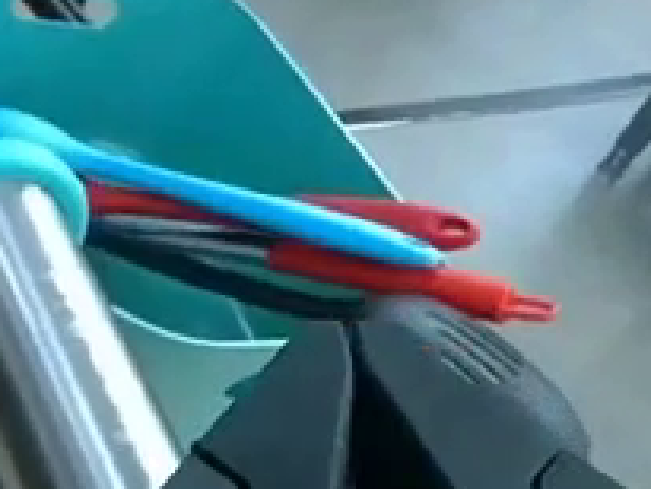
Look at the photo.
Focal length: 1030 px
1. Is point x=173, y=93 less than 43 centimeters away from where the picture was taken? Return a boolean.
False
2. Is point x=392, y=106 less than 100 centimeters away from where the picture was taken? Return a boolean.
False
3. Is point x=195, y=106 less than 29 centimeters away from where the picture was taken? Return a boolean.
False
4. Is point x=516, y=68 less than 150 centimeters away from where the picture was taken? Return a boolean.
False
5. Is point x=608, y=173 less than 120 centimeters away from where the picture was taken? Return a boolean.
False
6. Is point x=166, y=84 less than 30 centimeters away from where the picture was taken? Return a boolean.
False
